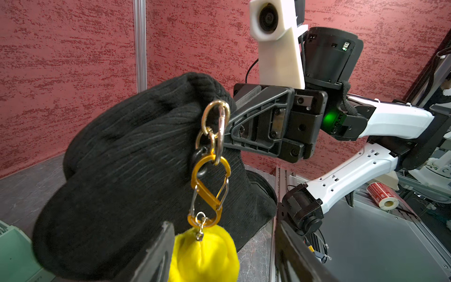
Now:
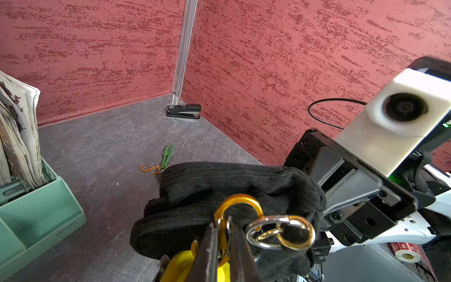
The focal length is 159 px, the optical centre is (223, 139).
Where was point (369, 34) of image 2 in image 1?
hidden
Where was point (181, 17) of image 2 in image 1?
[133, 47]
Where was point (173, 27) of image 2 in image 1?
[126, 57]
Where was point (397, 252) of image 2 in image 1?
[380, 203]
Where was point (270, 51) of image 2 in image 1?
[223, 58]
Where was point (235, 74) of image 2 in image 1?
hidden
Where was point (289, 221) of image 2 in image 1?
moved
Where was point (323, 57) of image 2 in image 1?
hidden
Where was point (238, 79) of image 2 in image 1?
hidden
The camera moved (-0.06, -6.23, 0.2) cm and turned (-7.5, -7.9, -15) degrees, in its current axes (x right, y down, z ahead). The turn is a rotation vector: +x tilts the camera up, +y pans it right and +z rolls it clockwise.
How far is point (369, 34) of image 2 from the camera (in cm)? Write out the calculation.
In image 1: hidden, so can't triangulate
Estimated depth ≈ 43.0 cm
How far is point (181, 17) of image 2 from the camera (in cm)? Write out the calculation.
In image 1: (133, 47)
Lens distortion: small, but non-square pixels can throw off triangulation
Estimated depth ≈ 67.2 cm
